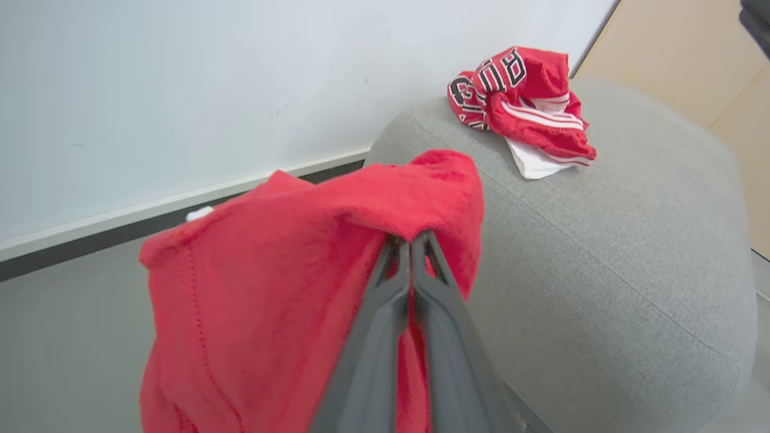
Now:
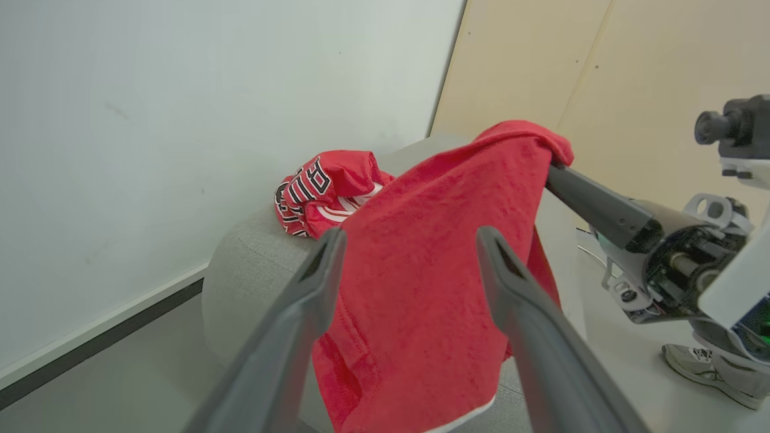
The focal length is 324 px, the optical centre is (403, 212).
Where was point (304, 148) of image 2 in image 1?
[457, 60]
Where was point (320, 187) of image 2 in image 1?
[514, 79]
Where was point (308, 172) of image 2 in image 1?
[503, 60]
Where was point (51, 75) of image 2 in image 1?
out of view
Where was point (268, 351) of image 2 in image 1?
on the gripper
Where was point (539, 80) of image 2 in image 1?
[737, 36]
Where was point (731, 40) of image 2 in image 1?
out of view
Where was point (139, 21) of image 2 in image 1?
out of view
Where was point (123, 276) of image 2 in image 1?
[291, 140]
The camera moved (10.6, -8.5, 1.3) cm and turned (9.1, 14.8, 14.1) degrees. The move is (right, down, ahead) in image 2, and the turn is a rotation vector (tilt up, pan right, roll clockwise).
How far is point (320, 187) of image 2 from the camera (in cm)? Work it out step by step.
Match in image 1: (514, 79)
Lens distortion: small
Without the rotation = (514, 79) rotated by (-9.1, -14.8, -14.1) degrees = (398, 129)
Parallax in x = 398 − 320 = 78 px
Pixels from centre = 398 − 403 = -5 px
Depth = (focal length × move right − pixels from centre × move ahead) ÷ parallax = (324 × 10.6 − (-5) × 1.3) ÷ 78 = (3434.4 − (-6.5)) ÷ 78 = 3440.9 ÷ 78 = 44.1 cm
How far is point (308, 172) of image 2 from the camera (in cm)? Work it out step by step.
Match in image 1: (503, 60)
Lens distortion: small
Without the rotation = (503, 60) rotated by (-9.1, -14.8, -14.1) degrees = (384, 114)
Parallax in x = 384 − 308 = 76 px
Pixels from centre = 384 − 403 = -19 px
Depth = (focal length × move right − pixels from centre × move ahead) ÷ parallax = (324 × 10.6 − (-19) × 1.3) ÷ 76 = (3434.4 − (-24.7)) ÷ 76 = 3459.1 ÷ 76 = 45.5 cm
